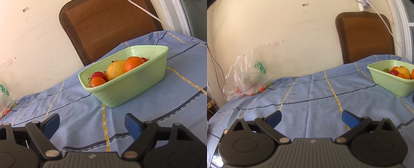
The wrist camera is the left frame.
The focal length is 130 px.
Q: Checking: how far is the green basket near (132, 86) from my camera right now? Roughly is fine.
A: About 21 centimeters from the camera.
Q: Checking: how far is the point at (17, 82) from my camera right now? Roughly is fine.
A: About 56 centimeters from the camera.
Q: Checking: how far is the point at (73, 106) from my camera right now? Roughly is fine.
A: About 29 centimeters from the camera.
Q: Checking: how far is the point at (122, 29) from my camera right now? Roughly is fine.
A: About 50 centimeters from the camera.
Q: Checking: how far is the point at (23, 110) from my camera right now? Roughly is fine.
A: About 47 centimeters from the camera.
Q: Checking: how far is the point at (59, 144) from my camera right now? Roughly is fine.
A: About 19 centimeters from the camera.
